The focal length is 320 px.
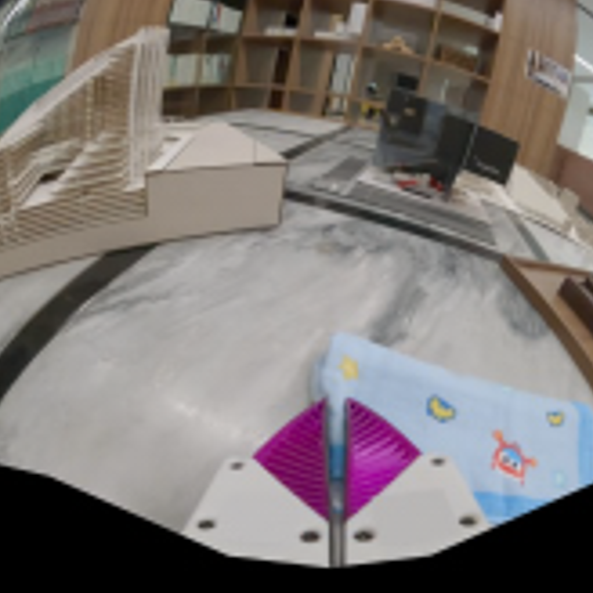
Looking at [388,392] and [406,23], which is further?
[406,23]

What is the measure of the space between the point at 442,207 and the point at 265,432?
548 millimetres

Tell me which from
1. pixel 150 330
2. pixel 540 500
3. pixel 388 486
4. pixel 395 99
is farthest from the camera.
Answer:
pixel 395 99

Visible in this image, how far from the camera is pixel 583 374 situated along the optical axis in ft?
0.78

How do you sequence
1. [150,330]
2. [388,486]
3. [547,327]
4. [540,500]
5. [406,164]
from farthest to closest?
1. [406,164]
2. [547,327]
3. [150,330]
4. [540,500]
5. [388,486]

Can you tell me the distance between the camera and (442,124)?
47.0 cm

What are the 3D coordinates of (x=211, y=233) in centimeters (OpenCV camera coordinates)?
(-10.5, -7.6, 37.2)

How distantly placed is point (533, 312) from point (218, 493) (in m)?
0.41

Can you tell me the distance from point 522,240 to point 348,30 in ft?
7.74

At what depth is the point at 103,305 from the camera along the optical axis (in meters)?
0.26

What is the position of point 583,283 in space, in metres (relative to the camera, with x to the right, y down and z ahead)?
(0.470, -0.014, 0.357)

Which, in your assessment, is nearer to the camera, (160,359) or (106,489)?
(106,489)

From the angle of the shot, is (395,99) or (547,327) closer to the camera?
(547,327)

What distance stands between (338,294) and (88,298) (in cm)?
25.1

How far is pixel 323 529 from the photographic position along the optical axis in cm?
6.6

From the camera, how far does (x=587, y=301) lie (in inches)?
11.86

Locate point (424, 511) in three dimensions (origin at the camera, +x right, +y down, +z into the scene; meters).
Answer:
(0.034, 0.062, 0.068)

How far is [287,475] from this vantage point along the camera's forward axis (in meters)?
0.09

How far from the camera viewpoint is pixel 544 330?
0.30 m

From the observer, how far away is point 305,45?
2.17 m

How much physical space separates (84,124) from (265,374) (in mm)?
375

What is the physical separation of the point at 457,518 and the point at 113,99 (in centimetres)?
38.2

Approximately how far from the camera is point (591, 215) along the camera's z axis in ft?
11.79
